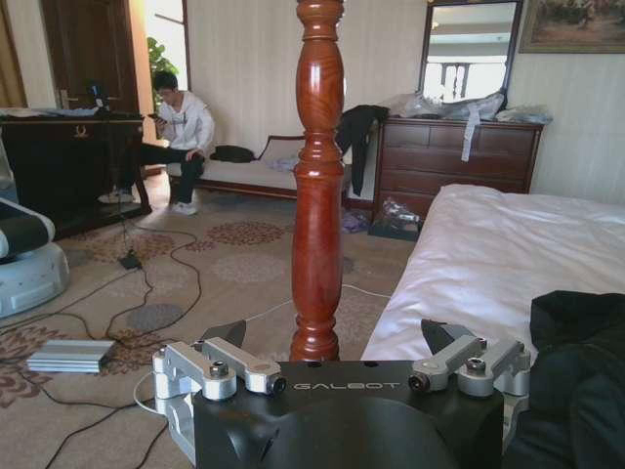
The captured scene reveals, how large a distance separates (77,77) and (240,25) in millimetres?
1748

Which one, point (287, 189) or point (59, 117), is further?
point (287, 189)

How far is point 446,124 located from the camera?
114.54 inches

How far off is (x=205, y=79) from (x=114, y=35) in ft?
3.77

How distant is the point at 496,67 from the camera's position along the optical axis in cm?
306.4

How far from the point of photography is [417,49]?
326.3 cm

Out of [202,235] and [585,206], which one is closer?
[585,206]

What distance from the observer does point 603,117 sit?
295.2 centimetres

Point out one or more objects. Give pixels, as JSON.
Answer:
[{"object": "clothes hanger", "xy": [318, 186]}]

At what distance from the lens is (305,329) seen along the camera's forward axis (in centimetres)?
74.8

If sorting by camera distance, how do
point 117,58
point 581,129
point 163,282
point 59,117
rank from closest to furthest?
point 163,282 → point 59,117 → point 581,129 → point 117,58

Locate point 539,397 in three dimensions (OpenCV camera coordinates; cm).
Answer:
(20.0, 13.9, 33.9)

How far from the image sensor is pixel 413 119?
299.5 centimetres

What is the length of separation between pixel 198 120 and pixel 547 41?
2.92 metres

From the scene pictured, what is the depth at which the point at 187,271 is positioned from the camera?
7.393ft

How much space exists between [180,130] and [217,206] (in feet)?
2.49

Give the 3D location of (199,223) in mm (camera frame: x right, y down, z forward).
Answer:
(-934, -137, 3137)

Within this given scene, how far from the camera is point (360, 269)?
2.38 m
